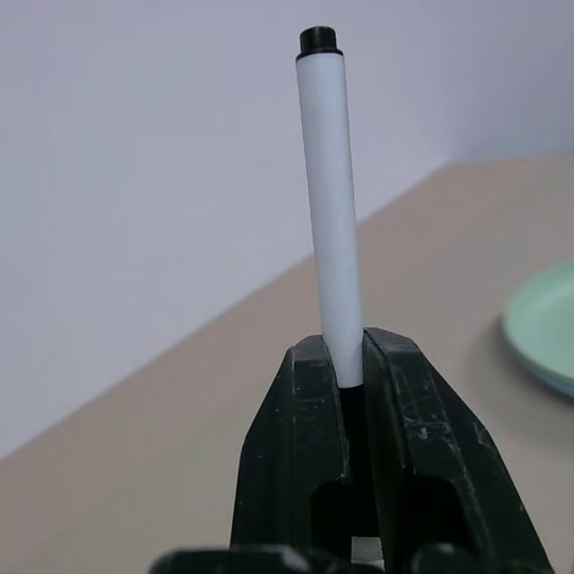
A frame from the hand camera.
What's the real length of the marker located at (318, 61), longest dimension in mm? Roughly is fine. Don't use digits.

Sixty-five millimetres

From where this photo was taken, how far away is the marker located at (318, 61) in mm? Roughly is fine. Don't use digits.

Eighty-three millimetres

